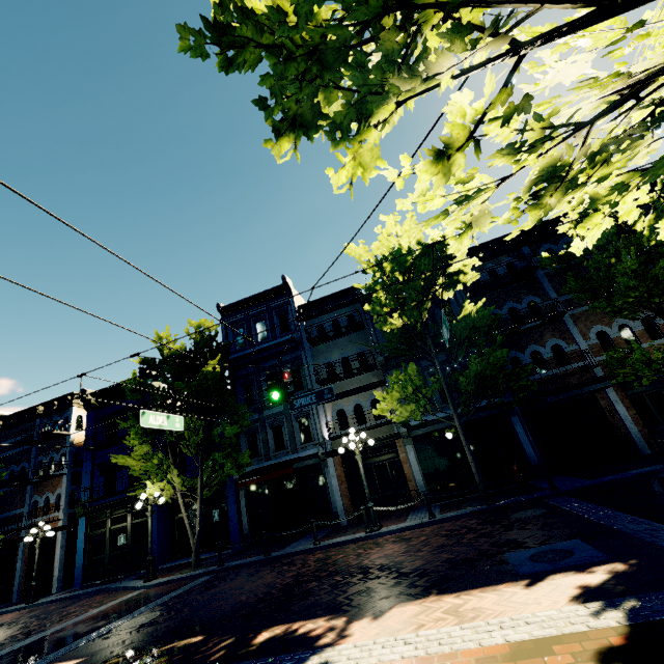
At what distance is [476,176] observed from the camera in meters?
2.56

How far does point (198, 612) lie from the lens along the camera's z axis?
25.8ft

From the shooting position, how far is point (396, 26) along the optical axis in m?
2.00

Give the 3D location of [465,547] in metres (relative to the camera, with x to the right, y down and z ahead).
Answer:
(3.04, 4.91, 7.58)

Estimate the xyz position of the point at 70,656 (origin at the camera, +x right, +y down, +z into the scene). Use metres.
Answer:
(-5.59, 6.92, 7.08)

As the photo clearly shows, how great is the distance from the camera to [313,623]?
5500 mm

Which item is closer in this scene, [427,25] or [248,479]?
[427,25]

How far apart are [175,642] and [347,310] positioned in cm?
1607

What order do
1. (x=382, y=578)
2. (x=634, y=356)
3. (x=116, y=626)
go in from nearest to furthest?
(x=382, y=578)
(x=116, y=626)
(x=634, y=356)

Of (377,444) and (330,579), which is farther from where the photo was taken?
(377,444)

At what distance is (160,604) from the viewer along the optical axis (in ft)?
32.1

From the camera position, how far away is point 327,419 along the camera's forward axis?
1820cm

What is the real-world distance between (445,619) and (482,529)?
16.9 ft

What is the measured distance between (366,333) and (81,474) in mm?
21660

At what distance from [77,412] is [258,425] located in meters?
14.7

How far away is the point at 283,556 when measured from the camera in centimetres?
1195

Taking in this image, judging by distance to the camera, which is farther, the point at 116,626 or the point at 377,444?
the point at 377,444

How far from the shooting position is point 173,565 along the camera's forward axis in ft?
56.6

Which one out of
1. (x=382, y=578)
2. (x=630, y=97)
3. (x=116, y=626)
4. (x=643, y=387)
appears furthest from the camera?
(x=643, y=387)

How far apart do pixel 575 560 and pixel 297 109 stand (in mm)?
7193

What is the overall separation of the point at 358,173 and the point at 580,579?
6.06 metres

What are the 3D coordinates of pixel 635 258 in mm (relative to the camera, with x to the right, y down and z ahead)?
(10883, -2623, 11906)

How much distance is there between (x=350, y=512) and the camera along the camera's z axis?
16016 mm
